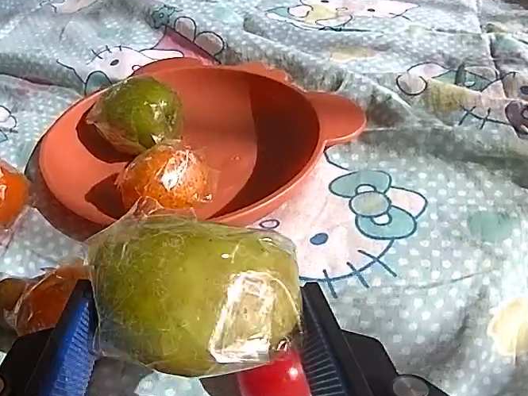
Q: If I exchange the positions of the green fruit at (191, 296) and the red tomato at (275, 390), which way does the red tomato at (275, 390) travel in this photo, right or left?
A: left
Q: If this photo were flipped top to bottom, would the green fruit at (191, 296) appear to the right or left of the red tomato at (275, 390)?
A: left
